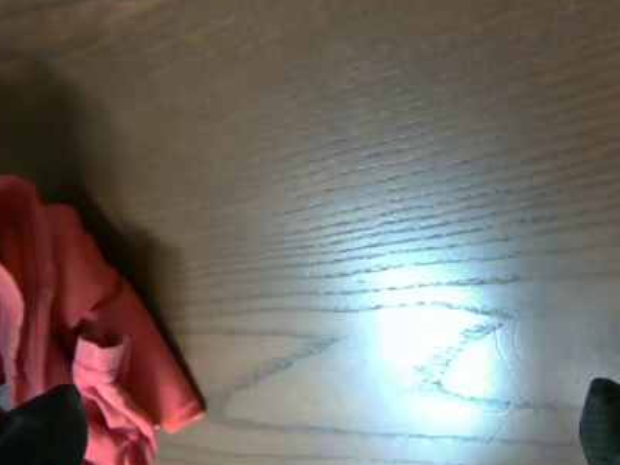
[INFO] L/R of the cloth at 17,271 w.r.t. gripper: Left.
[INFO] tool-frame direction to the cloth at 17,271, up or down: Down.
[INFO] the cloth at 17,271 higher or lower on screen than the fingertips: Higher.
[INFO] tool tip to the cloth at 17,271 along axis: 14.8 centimetres.
